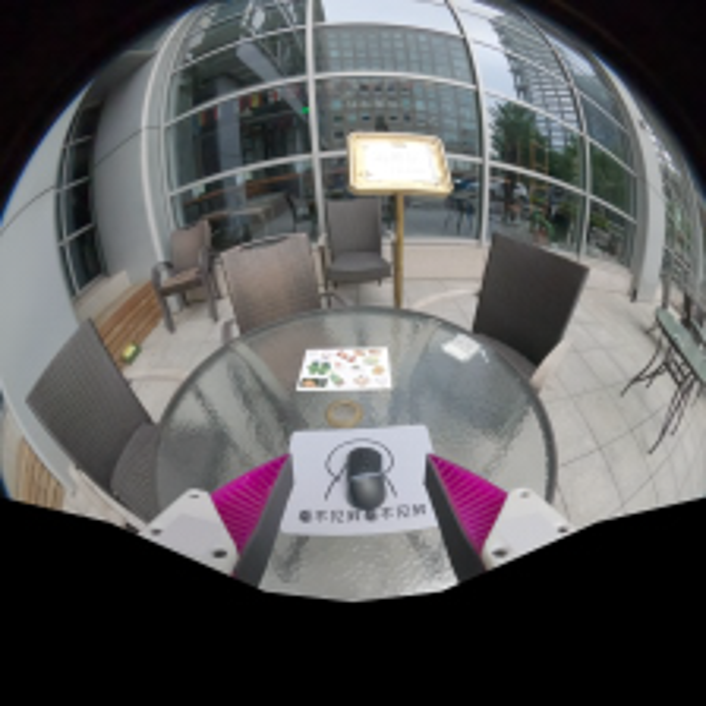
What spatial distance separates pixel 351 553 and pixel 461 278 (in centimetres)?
316.0

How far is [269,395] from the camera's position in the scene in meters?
0.617

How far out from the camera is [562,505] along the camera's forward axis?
876 mm

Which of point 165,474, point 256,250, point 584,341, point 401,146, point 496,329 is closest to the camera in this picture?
point 165,474

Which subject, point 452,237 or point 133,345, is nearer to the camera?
point 133,345

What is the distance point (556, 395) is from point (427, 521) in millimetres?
1656

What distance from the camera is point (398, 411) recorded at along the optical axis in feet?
1.820

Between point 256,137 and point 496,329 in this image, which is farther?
point 256,137

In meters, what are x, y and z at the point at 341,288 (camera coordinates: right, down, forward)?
(-0.124, -0.678, 2.885)

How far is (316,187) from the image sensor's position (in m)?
2.426

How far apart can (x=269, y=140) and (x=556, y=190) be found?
138.32 inches

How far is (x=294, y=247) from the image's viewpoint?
4.624 feet

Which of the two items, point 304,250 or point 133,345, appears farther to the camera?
point 133,345

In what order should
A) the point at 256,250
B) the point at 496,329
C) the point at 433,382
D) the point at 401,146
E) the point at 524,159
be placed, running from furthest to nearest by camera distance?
the point at 524,159 > the point at 256,250 > the point at 496,329 > the point at 401,146 > the point at 433,382

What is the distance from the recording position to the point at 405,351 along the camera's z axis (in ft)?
2.334

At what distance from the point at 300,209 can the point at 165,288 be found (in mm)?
1701

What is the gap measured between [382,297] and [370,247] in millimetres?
511

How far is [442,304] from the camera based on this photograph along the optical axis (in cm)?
247.7

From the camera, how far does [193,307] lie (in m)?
2.919

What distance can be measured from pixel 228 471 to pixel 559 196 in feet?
13.488

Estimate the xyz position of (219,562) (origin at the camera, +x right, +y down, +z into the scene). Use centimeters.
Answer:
(-4.1, 6.3, 5.6)

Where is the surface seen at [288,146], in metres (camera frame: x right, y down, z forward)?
(-0.700, -2.205, 2.278)

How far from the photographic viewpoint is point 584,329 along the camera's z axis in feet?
6.616
